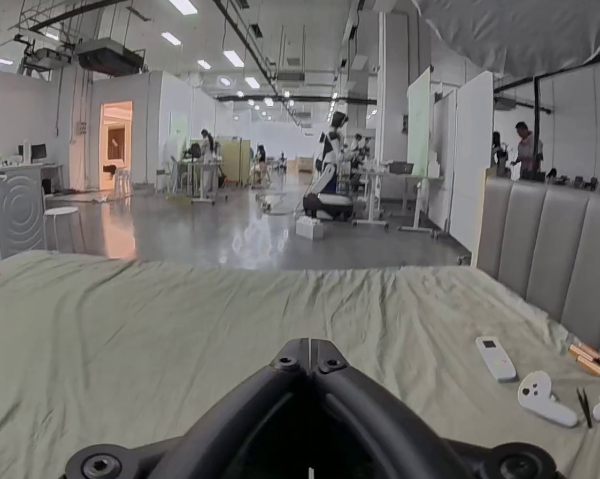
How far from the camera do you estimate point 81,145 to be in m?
6.065

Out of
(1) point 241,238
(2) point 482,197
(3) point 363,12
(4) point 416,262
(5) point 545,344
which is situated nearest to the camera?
(5) point 545,344

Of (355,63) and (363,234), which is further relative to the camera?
(355,63)

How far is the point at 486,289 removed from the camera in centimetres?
84.8

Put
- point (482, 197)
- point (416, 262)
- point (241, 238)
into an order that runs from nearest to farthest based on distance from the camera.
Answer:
point (482, 197) < point (416, 262) < point (241, 238)

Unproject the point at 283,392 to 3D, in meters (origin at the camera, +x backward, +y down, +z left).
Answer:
(-0.080, 0.044, 0.005)

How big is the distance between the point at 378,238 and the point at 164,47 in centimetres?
708.9

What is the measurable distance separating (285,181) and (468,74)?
16.155 ft

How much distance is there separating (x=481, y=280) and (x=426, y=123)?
10.622ft

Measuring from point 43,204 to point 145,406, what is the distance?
2.841 m

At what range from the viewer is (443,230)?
3.501 m

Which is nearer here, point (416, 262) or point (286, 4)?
point (416, 262)

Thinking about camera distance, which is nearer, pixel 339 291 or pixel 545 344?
pixel 545 344

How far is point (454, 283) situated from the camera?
0.920 metres

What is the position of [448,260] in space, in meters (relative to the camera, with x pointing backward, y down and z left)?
(-2.660, 0.223, -1.408)

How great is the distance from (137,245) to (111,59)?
5.194 meters

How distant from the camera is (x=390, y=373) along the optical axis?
52.7 cm

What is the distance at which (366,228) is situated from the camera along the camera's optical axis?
385.4 centimetres

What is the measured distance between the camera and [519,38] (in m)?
0.753

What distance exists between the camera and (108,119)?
6.409 metres

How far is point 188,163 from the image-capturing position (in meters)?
5.948

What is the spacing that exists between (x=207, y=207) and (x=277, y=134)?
9.422ft

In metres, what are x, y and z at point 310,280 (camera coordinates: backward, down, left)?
(-0.968, 0.132, -0.035)
